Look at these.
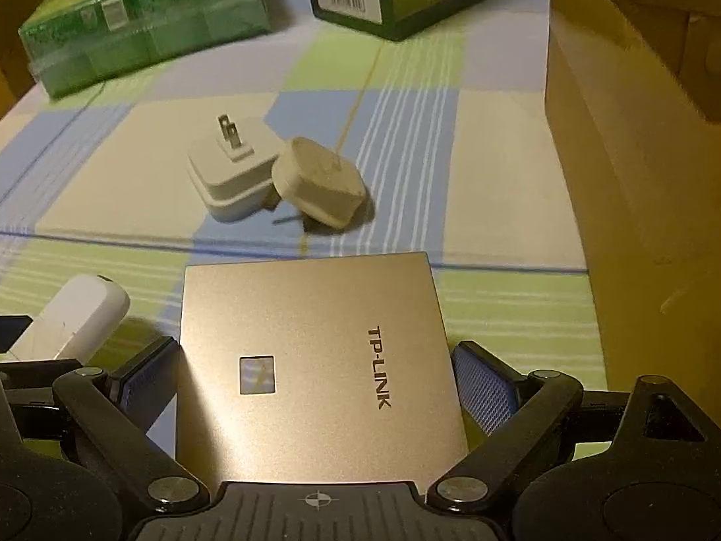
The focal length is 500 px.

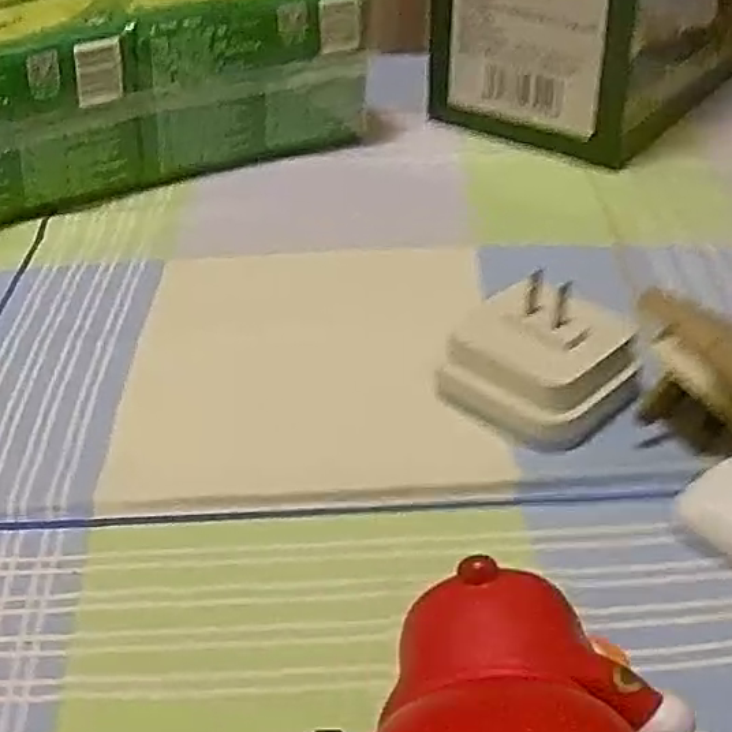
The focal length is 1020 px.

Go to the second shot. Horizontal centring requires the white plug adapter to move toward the left.
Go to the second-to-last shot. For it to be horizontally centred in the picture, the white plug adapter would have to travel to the right.
